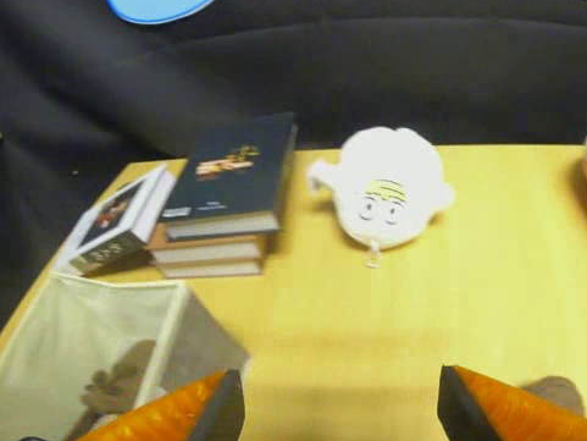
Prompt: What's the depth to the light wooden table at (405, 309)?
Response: about 43.8 cm

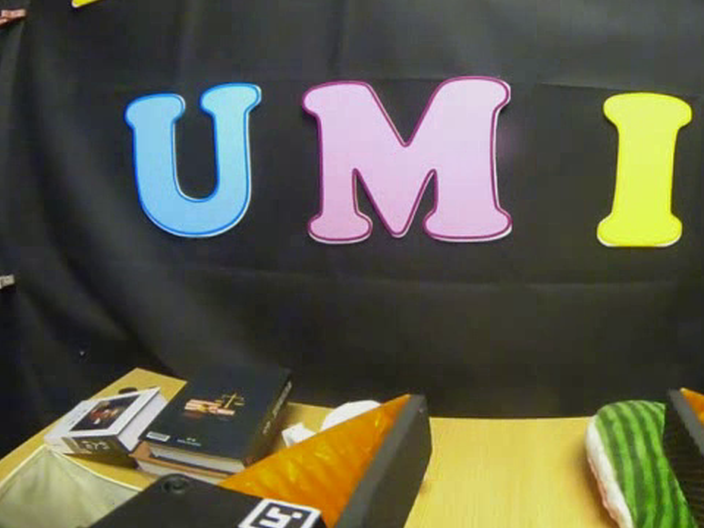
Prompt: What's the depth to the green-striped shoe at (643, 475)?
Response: about 38.7 cm

